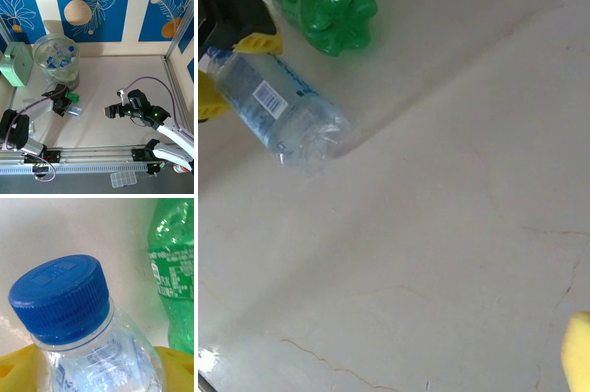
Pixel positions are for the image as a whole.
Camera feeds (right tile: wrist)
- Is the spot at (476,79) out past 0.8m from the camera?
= nope
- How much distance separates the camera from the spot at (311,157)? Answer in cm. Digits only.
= 36.6
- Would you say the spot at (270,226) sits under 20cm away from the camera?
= nope
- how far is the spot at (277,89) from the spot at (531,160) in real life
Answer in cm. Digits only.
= 18.9
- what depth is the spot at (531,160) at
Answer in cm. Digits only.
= 30.8
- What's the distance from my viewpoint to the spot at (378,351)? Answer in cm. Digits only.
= 30.6
